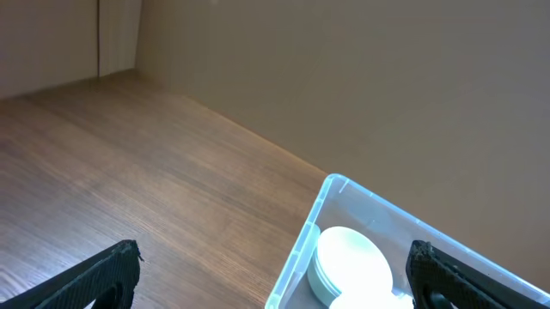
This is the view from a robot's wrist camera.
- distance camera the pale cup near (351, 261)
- It's roughly 15.7 inches from the lens.
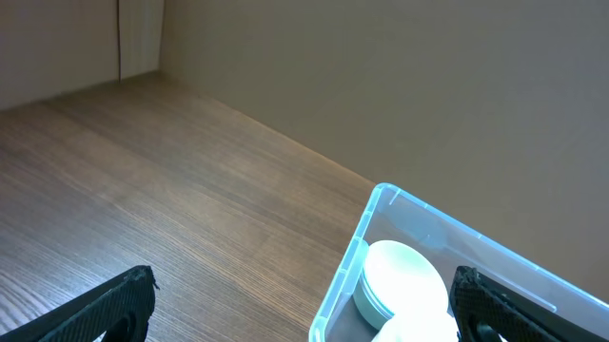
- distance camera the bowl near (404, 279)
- It's roughly 15.6 inches from the lens.
